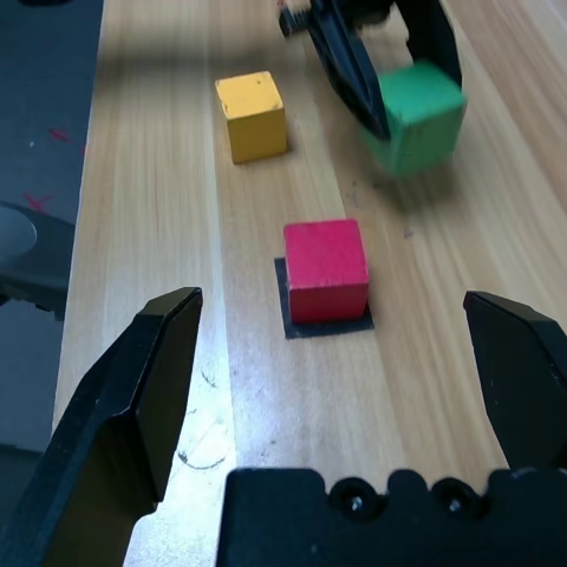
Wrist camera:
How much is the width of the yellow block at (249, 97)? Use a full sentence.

The real-world width of the yellow block at (249, 97) is close to 3.7 cm.

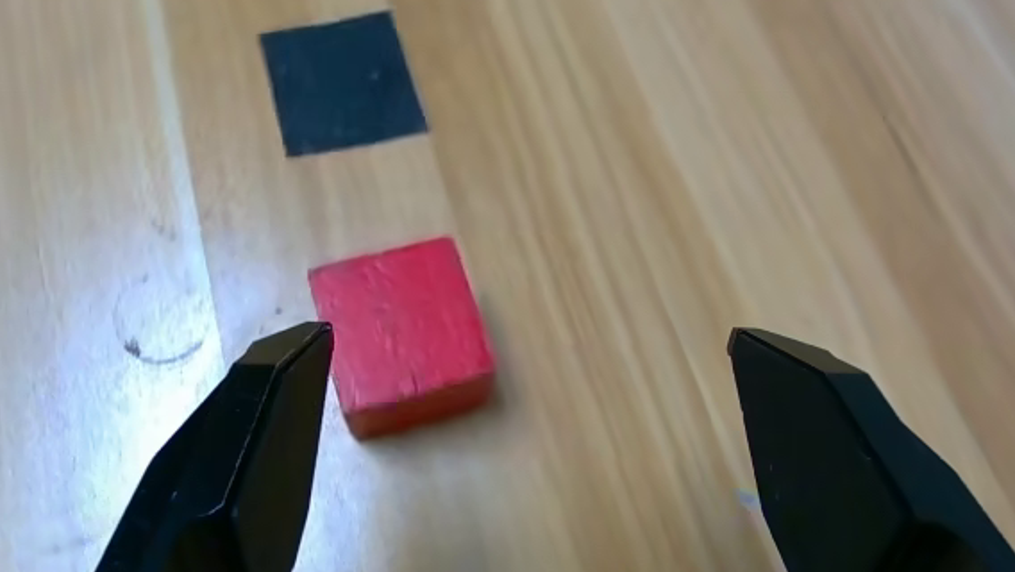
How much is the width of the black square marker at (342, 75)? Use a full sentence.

The real-world width of the black square marker at (342, 75) is close to 4.9 cm.

